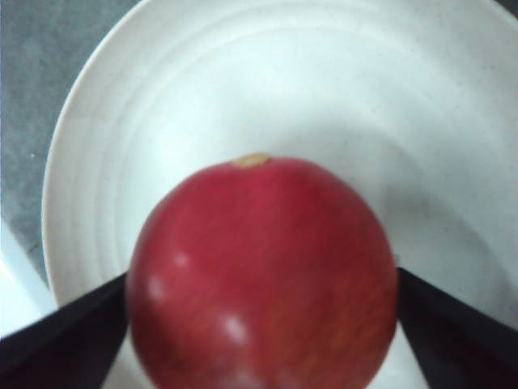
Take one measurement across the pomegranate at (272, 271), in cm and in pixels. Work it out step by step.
Physical size ≈ 6.9 cm
Edge pixels: (129, 271), (396, 271)
Size in pixels = 396 - 129 = 267 px
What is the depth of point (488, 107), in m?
0.110
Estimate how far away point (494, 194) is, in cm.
11.7
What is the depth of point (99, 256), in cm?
16.4
